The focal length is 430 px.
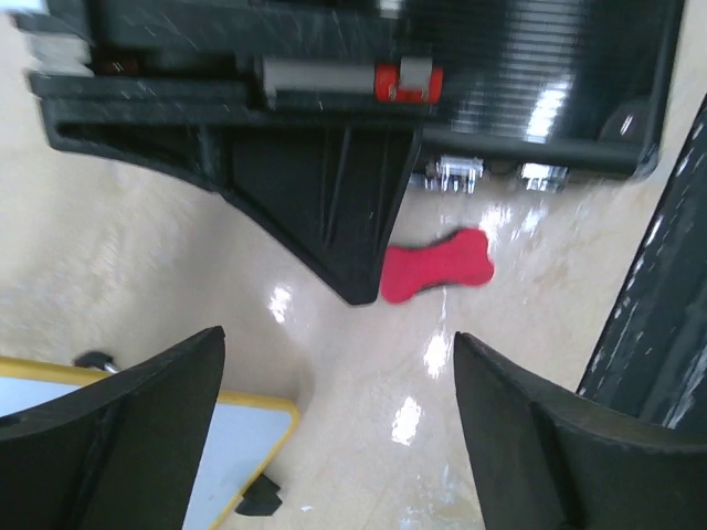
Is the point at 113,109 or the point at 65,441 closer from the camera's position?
the point at 65,441

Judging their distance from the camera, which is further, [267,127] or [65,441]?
[267,127]

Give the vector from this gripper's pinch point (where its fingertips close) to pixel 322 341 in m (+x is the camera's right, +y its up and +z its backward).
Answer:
(-0.018, -0.026, -0.146)

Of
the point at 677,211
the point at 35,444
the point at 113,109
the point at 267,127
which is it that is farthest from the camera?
the point at 677,211

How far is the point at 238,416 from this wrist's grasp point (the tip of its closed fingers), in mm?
132

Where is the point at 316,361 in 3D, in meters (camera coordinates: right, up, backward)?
(-0.030, -0.064, -0.296)

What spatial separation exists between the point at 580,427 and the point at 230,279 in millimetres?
255

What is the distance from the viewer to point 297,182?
139mm

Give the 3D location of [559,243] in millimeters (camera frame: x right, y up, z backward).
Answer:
(132, 17, -284)

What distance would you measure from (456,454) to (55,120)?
0.29 metres

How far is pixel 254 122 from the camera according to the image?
11.3 centimetres

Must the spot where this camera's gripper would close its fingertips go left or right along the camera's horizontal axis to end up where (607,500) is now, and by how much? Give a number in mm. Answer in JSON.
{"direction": "right", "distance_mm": 42}

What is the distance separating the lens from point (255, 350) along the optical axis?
0.30 m

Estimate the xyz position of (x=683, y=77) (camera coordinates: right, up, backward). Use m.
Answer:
(0.205, 0.121, -0.271)

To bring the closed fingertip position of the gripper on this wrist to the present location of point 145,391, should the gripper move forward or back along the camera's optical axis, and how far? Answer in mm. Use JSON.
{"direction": "back", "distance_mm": 56}

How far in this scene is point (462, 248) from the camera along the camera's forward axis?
0.889 feet

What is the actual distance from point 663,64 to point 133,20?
0.24 meters

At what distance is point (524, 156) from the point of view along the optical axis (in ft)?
0.74

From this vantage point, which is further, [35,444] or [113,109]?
[113,109]

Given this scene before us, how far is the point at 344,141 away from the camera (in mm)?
134

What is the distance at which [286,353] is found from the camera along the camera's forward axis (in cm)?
29.6

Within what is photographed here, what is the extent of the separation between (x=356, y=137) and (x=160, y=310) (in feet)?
0.73

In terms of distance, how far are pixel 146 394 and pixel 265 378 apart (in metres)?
0.21

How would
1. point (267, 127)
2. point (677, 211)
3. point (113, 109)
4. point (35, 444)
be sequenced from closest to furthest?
point (35, 444) → point (113, 109) → point (267, 127) → point (677, 211)

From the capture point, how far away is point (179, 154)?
0.390 ft

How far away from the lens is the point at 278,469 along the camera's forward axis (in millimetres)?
302

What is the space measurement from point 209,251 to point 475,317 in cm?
18.5
